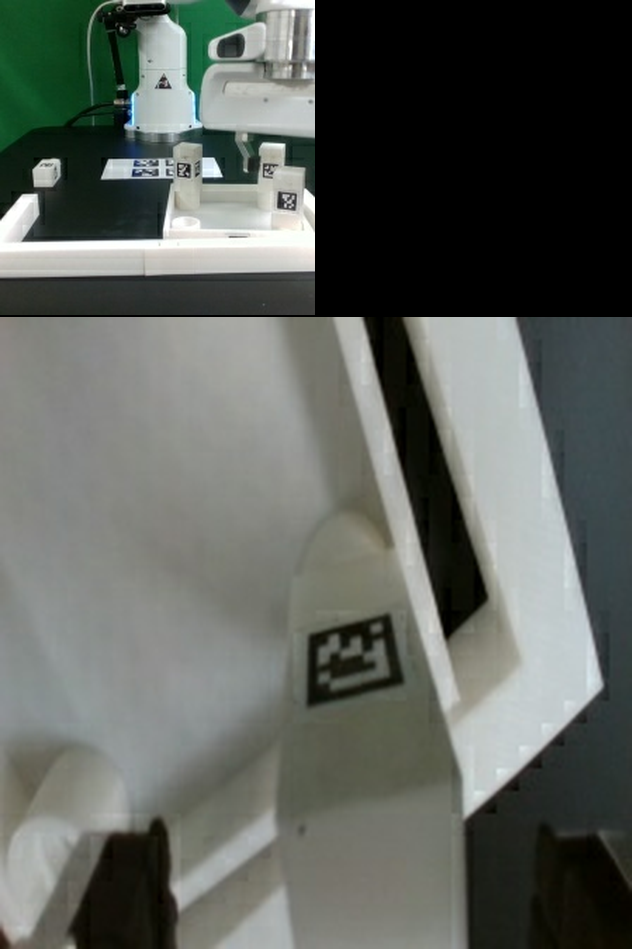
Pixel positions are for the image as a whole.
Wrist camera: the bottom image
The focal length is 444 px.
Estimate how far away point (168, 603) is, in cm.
15.8
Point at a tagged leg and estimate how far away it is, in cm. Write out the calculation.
Location: (365, 741)
Endpoints: (284, 736), (442, 727)
Span in the image = sqrt((442 - 284)^2 + (736 - 727)^2) = 158 px
Physical span: about 3.0 cm
Depth = focal length * physical span / span in the image = 444 * 3.0 / 158 = 8.4 cm
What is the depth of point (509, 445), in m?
0.120
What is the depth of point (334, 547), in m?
0.151
